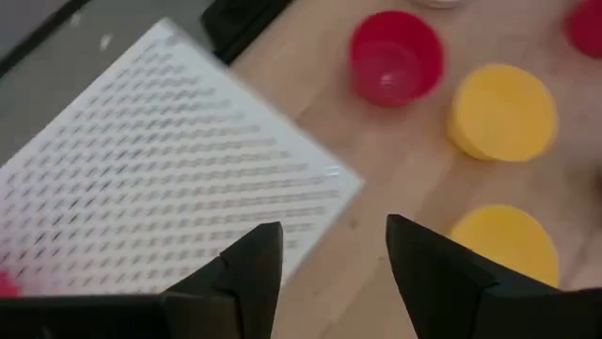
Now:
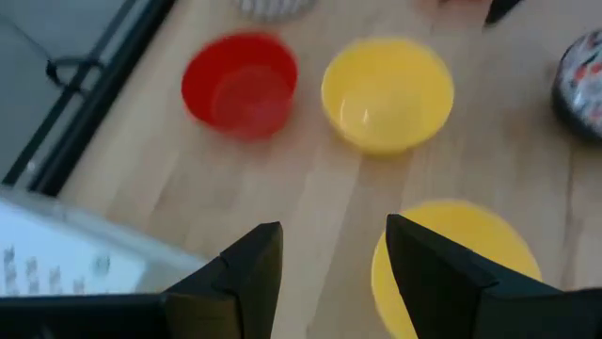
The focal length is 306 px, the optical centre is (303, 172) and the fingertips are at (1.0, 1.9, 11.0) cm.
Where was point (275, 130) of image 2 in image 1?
[400, 106]
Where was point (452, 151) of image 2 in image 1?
[528, 177]
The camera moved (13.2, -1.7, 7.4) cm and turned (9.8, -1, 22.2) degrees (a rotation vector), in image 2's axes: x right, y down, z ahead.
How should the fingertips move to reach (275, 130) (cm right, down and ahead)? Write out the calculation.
Match in image 1: (400, 106)
Lens distortion: small
Without the rotation = (400, 106) rotated by (-9.8, 1, -22.2) degrees = (381, 126)
Shift in x = 381 - 275 = 106 px
Pixels from centre = 381 - 303 = 78 px
Depth = (focal length * move right - pixels from centre * move ahead) / shift = (306 * 13.2 - 78 * 7.4) / 106 = (4039.2 - 577.2) / 106 = 3462 / 106 = 32.7 cm
Right of the camera = (x - centre x) * depth / focal length = (275 - 303) * 32.7 / 306 = -3.0 cm
Down from the camera = (y - centre y) * depth / focal length = (130 - 172) * 32.7 / 306 = -4.5 cm
Offset = (right, down, depth) - fingertips = (-3.0, -4.5, 32.7) - (1.0, 1.9, 11.0) = (-4.0, -6.4, 21.7) cm
Would closing now pinch that exact spot? no
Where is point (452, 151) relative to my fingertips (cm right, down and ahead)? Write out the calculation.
Match in image 1: (528, 177)
Lens distortion: small
Without the rotation = (528, 177) rotated by (-9.8, 1, -22.2) degrees = (530, 141)
Shift in x = 530 - 452 = 78 px
Pixels from centre = 530 - 303 = 227 px
Depth = (focal length * move right - pixels from centre * move ahead) / shift = (306 * 13.2 - 227 * 7.4) / 78 = (4039.2 - 1679.8) / 78 = 2359.4 / 78 = 30.2 cm
Right of the camera = (x - centre x) * depth / focal length = (452 - 303) * 30.2 / 306 = 14.7 cm
Down from the camera = (y - centre y) * depth / focal length = (151 - 172) * 30.2 / 306 = -2.1 cm
Offset = (right, down, depth) - fingertips = (14.7, -2.1, 30.2) - (1.0, 1.9, 11.0) = (13.7, -4.0, 19.2) cm
Would closing now pinch that exact spot? no
